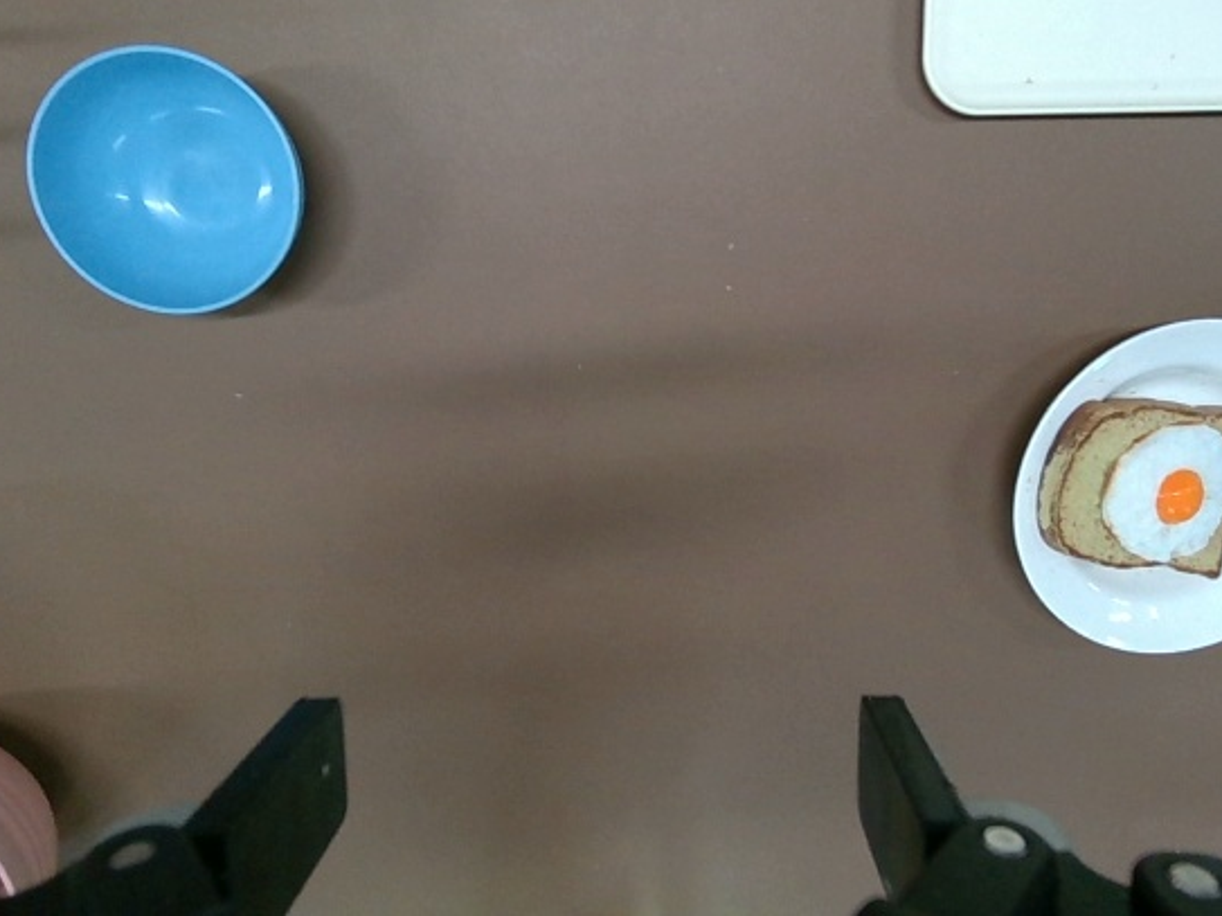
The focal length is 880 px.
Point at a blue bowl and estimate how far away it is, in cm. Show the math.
Pixel: (165, 178)
Edges: (74, 268), (253, 90)
Apparent span = √((253 − 74)² + (268 − 90)²) = 252 px
Physical span ≈ 13.3 cm
Depth = focal length × physical span ÷ apparent span = 880 × 13.3 ÷ 252 = 46.4 cm
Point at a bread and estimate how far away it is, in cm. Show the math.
Pixel: (1094, 444)
Edges: (1140, 565), (1158, 401)
Apparent span = √((1158 − 1140)² + (565 − 401)²) = 165 px
Physical span ≈ 10.7 cm
Depth = focal length × physical span ÷ apparent span = 880 × 10.7 ÷ 165 = 57.1 cm
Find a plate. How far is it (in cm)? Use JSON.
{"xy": [1200, 363], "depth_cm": 53.7}
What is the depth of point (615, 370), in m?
0.535
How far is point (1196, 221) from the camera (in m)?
0.536
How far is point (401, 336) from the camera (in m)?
0.523
